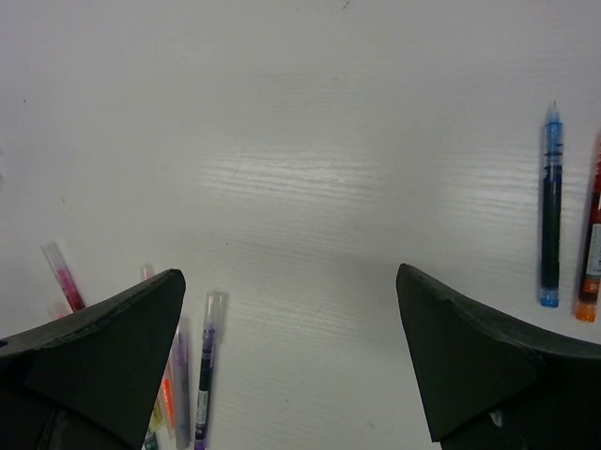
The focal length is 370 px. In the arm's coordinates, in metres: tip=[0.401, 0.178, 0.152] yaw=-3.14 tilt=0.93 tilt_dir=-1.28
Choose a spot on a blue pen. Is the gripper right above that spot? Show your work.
Blue pen: pixel (554, 128)
Going straight down, the gripper lands at: (355, 254)
Gap right in the image ≈ 0.120 m
Gap up in the image ≈ 0.076 m
Image right, in the arm's axes = (cos(yaw), sin(yaw)) = (cos(-3.14), sin(-3.14)) = (-1.000, -0.002)
Image up, in the arm's axes = (-sin(yaw), cos(yaw)) = (0.002, -1.000)
Move = gap right × image right + gap up × image up = 0.120 × (-1.000, -0.002) + 0.076 × (0.002, -1.000) = (-0.120, -0.076) m
New position = tip + move = (0.401, 0.178) + (-0.120, -0.076) = (0.281, 0.102) m
Length of the move = √((-0.120)² + (-0.076)²) = 0.142 m
Lined up (within 0.02 m)? 0.142 ≥ 0.02, so no
